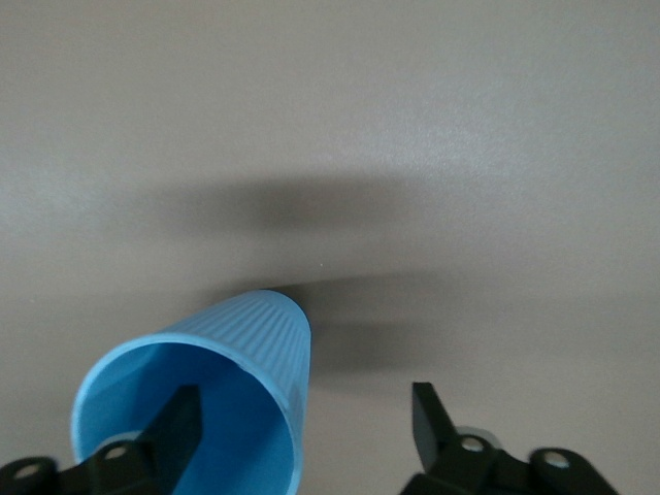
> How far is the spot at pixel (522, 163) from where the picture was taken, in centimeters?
21.2
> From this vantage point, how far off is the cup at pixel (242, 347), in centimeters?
13.6
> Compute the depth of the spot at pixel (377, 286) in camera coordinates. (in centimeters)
23.1
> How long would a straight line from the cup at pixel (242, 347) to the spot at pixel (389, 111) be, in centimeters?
14.6
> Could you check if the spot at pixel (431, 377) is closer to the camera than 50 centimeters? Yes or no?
Yes
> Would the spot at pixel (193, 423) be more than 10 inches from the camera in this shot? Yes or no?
No
